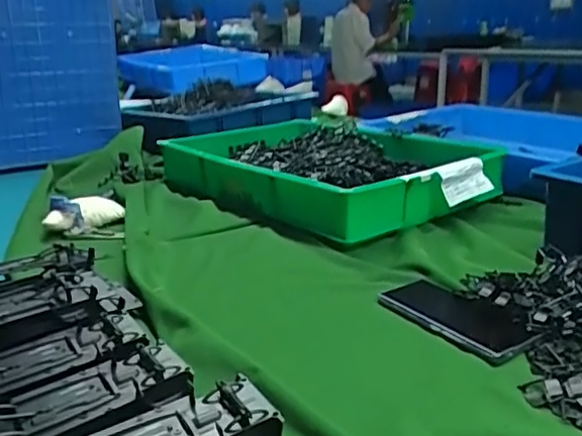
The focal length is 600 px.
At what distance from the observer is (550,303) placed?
568 mm

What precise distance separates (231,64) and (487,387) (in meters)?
1.331

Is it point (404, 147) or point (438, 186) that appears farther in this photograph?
point (404, 147)

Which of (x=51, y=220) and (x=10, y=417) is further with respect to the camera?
(x=51, y=220)

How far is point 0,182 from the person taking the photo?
1100 mm

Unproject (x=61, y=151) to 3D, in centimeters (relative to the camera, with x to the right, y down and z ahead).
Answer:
(-44.9, -12.9, 118.1)

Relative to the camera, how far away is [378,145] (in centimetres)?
103.8

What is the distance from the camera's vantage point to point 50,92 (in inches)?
45.44

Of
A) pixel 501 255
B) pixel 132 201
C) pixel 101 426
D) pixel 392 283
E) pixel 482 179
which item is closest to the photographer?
pixel 101 426

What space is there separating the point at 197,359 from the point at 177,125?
66.0 cm

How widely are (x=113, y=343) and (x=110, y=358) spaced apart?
0.070ft

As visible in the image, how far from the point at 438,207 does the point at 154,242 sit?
0.387 metres

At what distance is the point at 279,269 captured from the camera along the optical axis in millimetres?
727

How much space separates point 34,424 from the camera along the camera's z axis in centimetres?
44.7

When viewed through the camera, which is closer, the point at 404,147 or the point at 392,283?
the point at 392,283

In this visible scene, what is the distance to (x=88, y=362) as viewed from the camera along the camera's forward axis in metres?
0.517

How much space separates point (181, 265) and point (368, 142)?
436 millimetres

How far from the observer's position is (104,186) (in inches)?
42.17

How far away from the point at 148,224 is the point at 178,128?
35.5 centimetres

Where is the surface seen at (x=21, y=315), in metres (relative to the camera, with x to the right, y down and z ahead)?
(-0.259, 0.094, 0.582)

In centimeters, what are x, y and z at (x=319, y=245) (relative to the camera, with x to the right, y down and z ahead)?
(3.7, 3.6, 78.6)

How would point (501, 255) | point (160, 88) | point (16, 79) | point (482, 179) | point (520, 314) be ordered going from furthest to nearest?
point (160, 88)
point (16, 79)
point (482, 179)
point (501, 255)
point (520, 314)

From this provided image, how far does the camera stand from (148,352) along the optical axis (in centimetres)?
51.3
